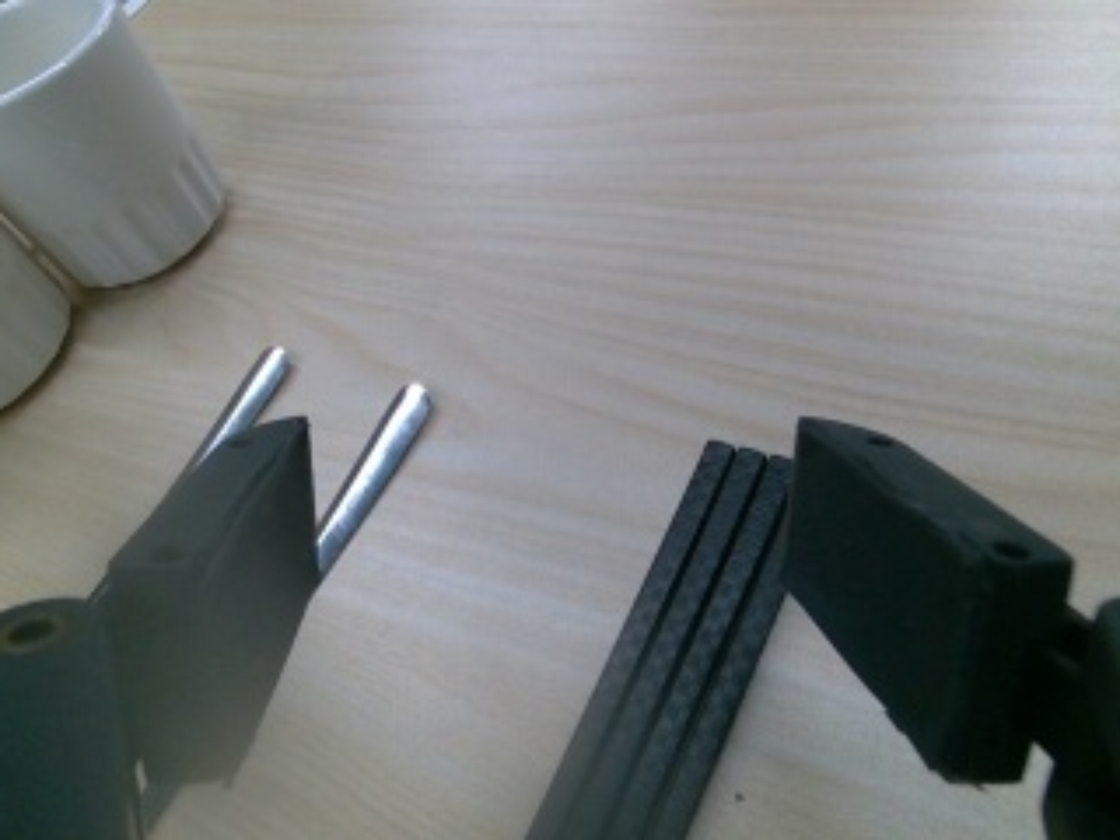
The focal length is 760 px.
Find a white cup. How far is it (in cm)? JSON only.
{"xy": [40, 99], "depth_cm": 19.0}
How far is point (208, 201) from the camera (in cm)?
24.2
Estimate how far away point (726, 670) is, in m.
0.135
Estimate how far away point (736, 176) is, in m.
0.208
